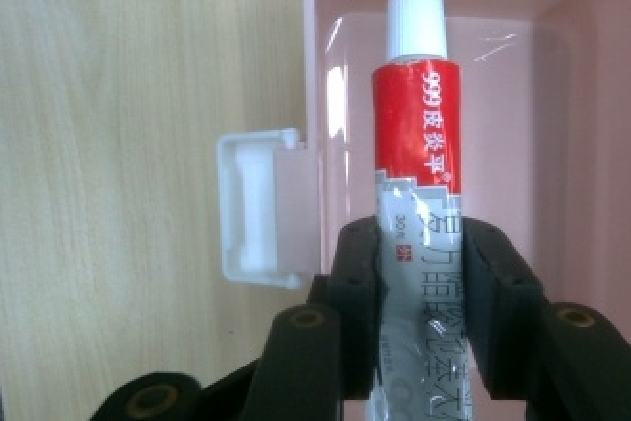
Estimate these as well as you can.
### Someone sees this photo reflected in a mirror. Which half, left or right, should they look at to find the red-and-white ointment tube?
left

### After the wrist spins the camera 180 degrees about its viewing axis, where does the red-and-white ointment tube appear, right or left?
left

